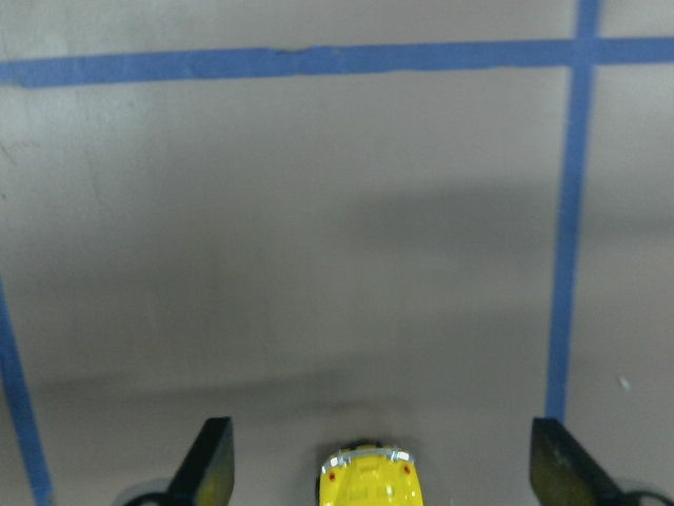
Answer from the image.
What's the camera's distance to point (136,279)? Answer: Roughly 0.203 m
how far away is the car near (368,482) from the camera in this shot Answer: Roughly 0.202 m
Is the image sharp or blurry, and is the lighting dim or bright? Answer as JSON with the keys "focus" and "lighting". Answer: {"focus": "blurry", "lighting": "dim"}
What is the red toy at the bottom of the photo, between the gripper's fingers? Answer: It's yellow, not red: a toy car.
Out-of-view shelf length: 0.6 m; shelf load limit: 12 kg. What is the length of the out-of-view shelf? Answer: 0.6 m
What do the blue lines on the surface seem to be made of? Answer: The blue lines seem to be made of adhesive tape.
